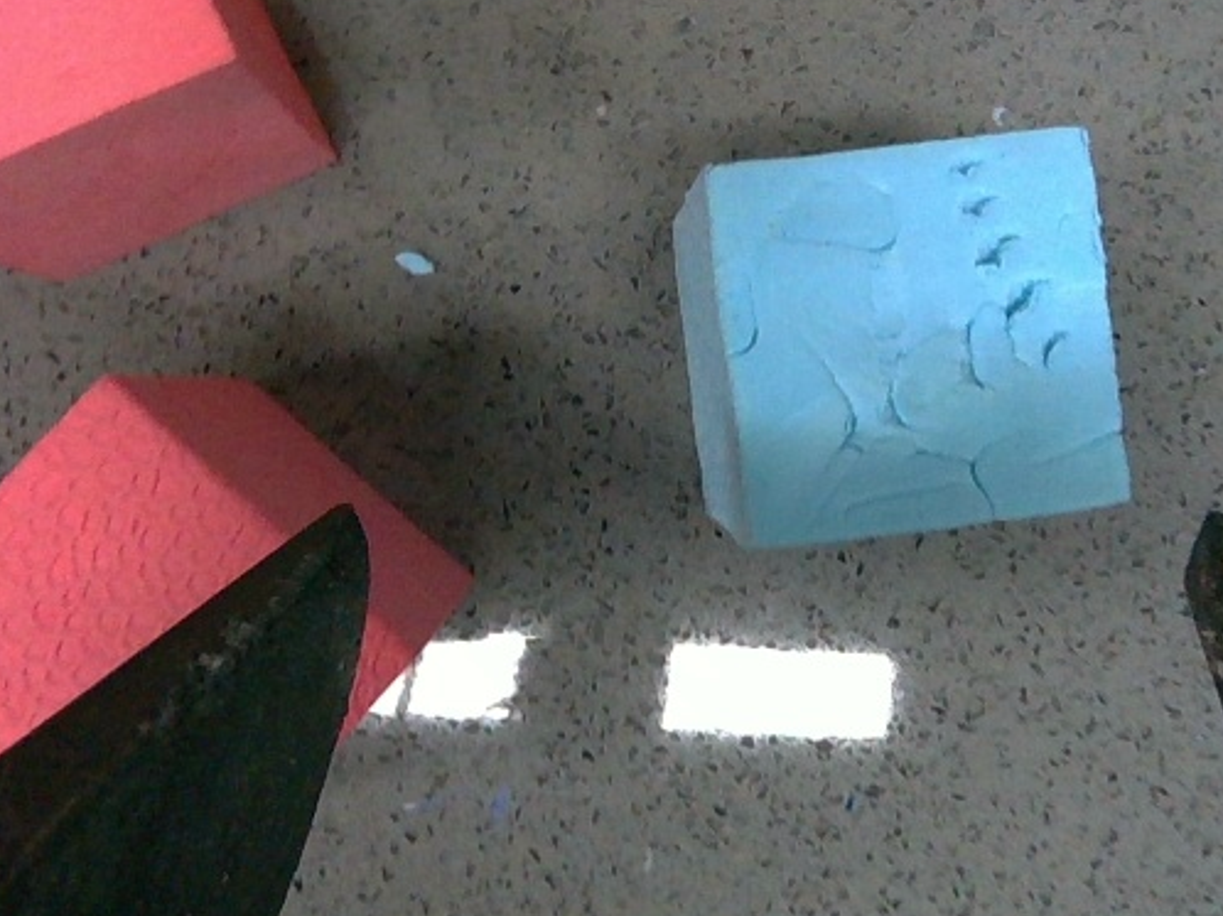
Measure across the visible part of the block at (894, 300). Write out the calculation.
Actual size ≈ 5.6 cm
Edges: (877, 150), (920, 528)
Apparent size = sqrt((920 - 877)^2 + (528 - 150)^2) = 380 px
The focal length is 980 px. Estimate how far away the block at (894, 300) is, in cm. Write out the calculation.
Depth = focal length * actual size / apparent size = 980 * 5.6 / 380 = 14.4 cm
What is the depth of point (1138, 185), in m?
0.213
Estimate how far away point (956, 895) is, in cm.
19.9
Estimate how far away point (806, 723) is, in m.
0.198
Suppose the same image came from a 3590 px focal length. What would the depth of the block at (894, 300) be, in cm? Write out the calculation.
Depth = focal length * actual size / apparent size = 3590 * 5.6 / 380 = 52.9 cm
